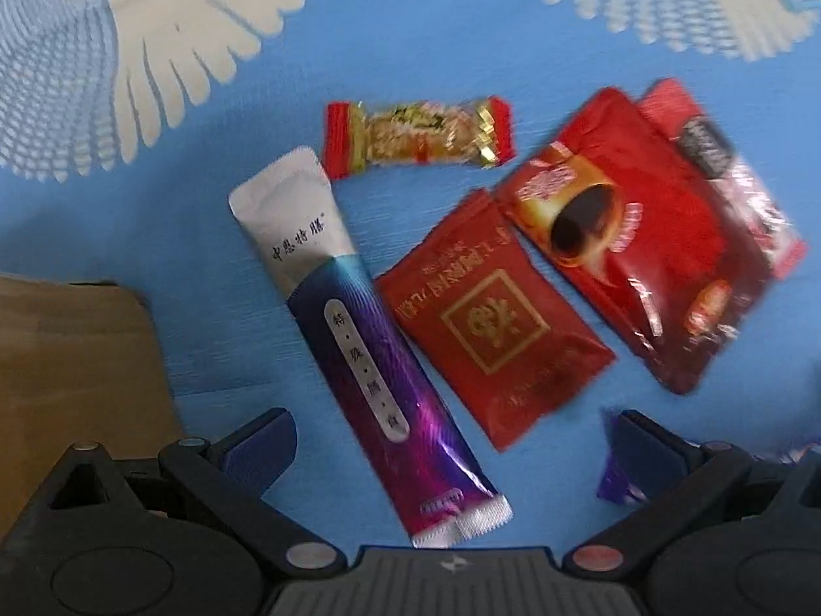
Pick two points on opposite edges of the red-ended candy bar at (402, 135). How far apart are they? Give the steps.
Physical size ≈ 7.2 cm
Edges: (324, 141), (511, 127)
Size in pixels = √((511 − 324)² + (141 − 127)²) = 188 px
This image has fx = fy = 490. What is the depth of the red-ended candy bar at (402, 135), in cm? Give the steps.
Depth = focal length × physical size / size in pixels = 490 × 7.2 / 188 = 18.8 cm
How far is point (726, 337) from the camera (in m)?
0.181
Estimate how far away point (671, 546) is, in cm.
5.9
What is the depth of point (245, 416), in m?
0.176
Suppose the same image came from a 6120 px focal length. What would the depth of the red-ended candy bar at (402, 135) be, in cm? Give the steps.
Depth = focal length × physical size / size in pixels = 6120 × 7.2 / 188 = 234.4 cm
